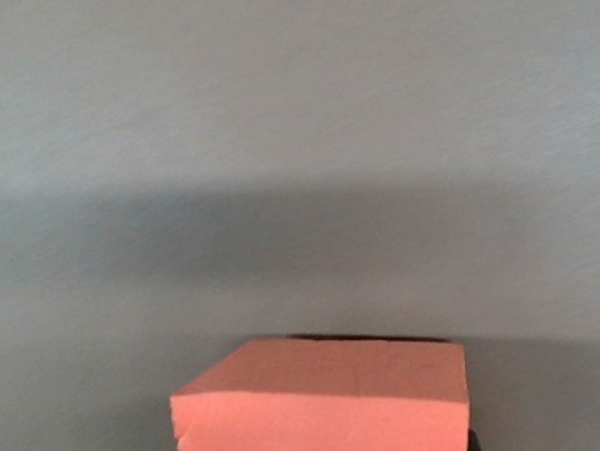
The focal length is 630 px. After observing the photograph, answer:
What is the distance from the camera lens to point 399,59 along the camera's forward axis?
7.29 inches

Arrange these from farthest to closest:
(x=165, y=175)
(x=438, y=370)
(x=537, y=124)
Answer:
1. (x=165, y=175)
2. (x=537, y=124)
3. (x=438, y=370)

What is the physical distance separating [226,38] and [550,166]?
10.6 cm

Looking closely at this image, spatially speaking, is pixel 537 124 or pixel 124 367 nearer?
pixel 537 124

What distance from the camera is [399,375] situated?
138mm

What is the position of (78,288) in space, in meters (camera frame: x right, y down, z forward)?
(-0.073, 0.021, 0.218)

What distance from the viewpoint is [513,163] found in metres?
0.179

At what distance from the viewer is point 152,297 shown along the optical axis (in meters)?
0.212

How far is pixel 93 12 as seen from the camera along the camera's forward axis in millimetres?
209

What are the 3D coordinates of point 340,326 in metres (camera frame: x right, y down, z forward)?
(0.013, 0.031, 0.196)

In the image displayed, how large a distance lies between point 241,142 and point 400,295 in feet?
0.224

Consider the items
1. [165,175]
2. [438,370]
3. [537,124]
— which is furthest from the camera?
[165,175]

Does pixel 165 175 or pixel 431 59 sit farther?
pixel 165 175

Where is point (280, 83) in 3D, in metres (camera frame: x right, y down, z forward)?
(-0.006, -0.043, 0.195)

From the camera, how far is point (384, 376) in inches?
5.39

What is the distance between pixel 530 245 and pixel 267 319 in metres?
0.085

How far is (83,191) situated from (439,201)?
11.6cm

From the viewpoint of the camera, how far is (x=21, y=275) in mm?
223

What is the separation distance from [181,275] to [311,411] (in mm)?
95

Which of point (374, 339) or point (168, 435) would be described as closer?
point (374, 339)

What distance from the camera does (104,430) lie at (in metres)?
0.220

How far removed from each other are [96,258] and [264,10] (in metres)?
0.097

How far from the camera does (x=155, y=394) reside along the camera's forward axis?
0.214 m
